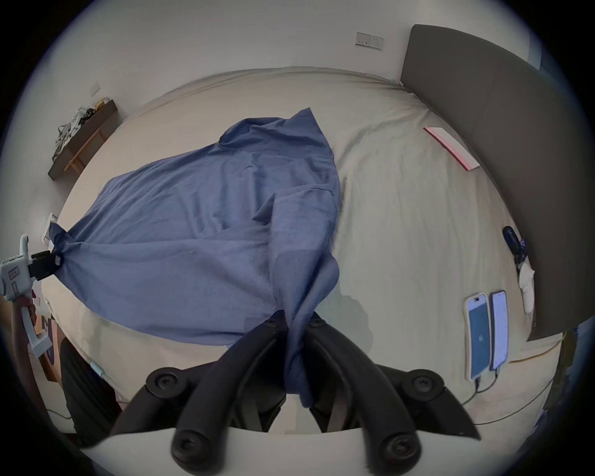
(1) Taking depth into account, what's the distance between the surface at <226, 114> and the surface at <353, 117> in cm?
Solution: Roughly 37.6 centimetres.
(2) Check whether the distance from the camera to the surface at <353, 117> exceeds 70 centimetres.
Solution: No.
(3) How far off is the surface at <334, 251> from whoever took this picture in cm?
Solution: Roughly 23.4 centimetres.
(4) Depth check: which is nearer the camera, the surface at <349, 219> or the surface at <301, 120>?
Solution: The surface at <349, 219>.
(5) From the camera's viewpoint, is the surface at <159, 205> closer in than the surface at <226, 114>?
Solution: Yes.
